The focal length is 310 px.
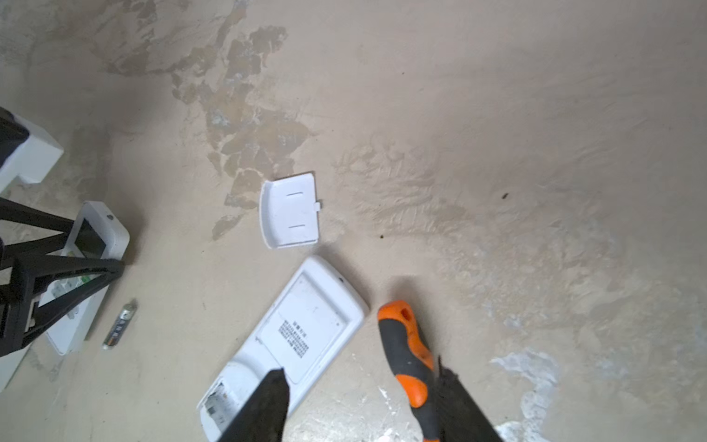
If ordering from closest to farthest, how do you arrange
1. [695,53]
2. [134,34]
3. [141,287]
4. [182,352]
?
1. [695,53]
2. [182,352]
3. [141,287]
4. [134,34]

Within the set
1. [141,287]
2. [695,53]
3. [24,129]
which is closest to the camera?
[695,53]

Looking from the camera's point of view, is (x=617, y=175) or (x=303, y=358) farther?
(x=303, y=358)

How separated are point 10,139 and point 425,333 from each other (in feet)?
0.868

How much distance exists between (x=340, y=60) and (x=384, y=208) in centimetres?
11.3

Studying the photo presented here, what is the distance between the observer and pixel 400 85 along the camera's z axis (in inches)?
8.52

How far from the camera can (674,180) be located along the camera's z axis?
0.158 meters

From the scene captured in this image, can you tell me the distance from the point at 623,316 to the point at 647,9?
15.8 centimetres

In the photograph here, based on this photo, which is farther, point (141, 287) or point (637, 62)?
point (141, 287)

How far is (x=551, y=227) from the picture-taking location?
0.579ft

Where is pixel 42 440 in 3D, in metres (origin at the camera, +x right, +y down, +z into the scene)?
(-0.308, 0.203, 0.322)

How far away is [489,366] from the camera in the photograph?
182 mm

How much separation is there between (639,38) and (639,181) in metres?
0.075

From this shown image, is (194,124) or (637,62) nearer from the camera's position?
(637,62)

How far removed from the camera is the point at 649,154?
0.163m

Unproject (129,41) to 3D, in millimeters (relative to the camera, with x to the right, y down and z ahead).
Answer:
(-234, -177, 329)

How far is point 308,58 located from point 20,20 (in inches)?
18.11

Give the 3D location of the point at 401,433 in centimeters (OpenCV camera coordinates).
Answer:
(3.0, 12.3, 19.7)

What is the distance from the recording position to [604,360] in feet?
0.535

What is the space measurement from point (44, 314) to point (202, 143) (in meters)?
0.166

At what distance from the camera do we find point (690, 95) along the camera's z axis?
6.24 inches

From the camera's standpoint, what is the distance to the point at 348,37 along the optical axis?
23.4 centimetres

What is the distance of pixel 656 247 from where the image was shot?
6.25 inches
